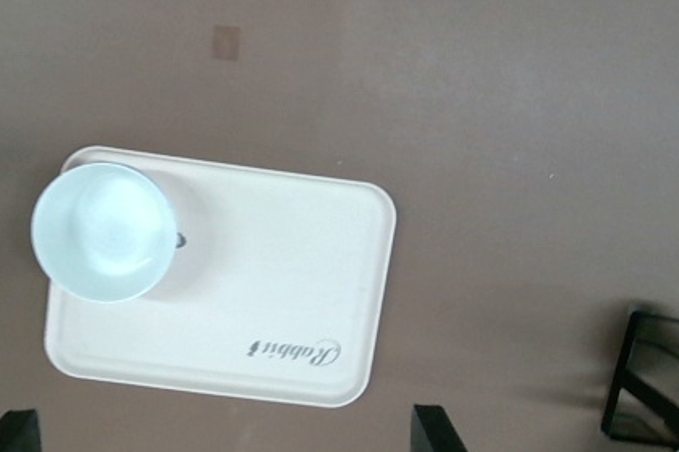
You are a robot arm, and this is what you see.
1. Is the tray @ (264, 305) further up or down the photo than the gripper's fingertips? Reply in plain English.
In the photo, the tray @ (264, 305) appears further up.
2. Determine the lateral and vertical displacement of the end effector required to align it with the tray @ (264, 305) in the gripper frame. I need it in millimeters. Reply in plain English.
In the gripper's own frame, pointing the fingers straight at the tray @ (264, 305) calls for a shift of 6 mm right and 91 mm down.
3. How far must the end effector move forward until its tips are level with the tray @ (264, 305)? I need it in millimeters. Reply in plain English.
The approach-axis offset between the TCP and the tray @ (264, 305) is 421 mm.
